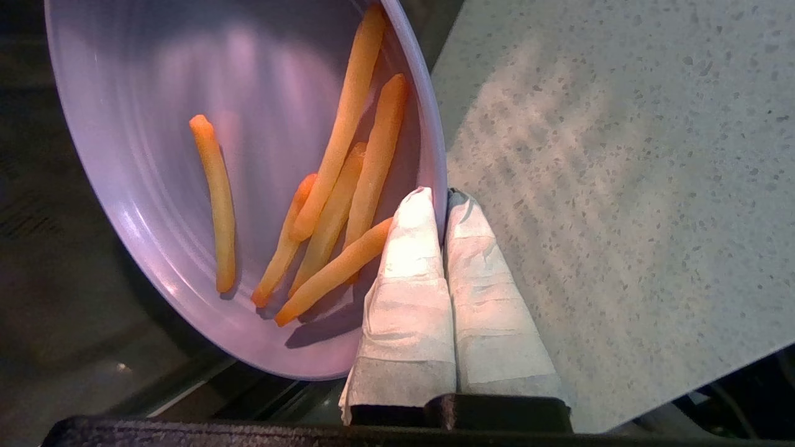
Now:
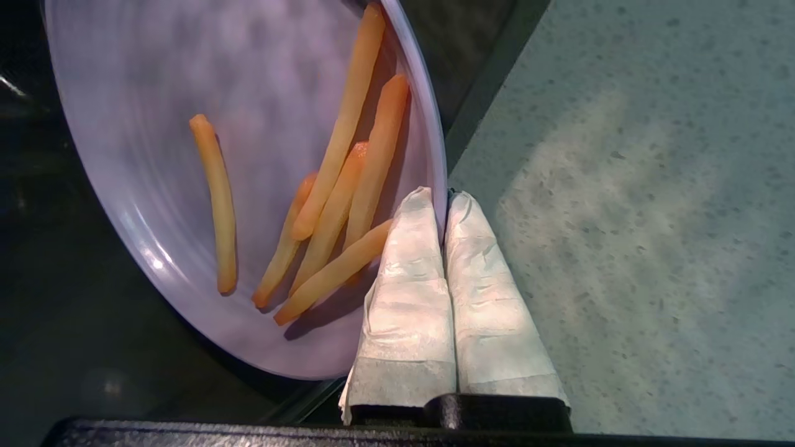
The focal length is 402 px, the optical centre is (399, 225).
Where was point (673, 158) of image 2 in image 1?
[574, 87]
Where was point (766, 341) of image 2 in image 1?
[643, 222]
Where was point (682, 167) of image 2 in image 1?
[581, 94]
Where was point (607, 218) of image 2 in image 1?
[533, 139]
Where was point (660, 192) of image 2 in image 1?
[568, 115]
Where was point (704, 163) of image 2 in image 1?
[594, 90]
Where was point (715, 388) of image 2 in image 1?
[614, 265]
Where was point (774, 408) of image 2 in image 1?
[651, 274]
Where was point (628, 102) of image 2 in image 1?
[542, 47]
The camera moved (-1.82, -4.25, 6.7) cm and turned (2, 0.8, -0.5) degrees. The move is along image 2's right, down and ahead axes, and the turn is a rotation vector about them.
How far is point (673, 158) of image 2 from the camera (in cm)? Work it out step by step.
Match in image 1: (574, 87)
Lens distortion: small
Corrected for the turn = (574, 87) rotated by (-2, -0.8, 0.5) degrees = (567, 105)
Shift in x = 567 - 673 = -106 px
Pixels from centre = 567 - 399 = 168 px
Depth = (focal length * move right - pixels from centre * move ahead) / shift = (402 * (-1.82) - 168 * 6.7) / (-106) = (-731.64 - 1125.6) / (-106) = -1857.24 / (-106) = 17.5 cm
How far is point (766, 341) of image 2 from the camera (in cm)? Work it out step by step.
Match in image 1: (643, 222)
Lens distortion: small
Corrected for the turn = (643, 222) rotated by (-2, -0.8, 0.5) degrees = (635, 238)
Shift in x = 635 - 766 = -131 px
Pixels from centre = 635 - 399 = 236 px
Depth = (focal length * move right - pixels from centre * move ahead) / shift = (402 * (-1.82) - 236 * 6.7) / (-131) = (-731.64 - 1581.2) / (-131) = -2312.84 / (-131) = 17.7 cm
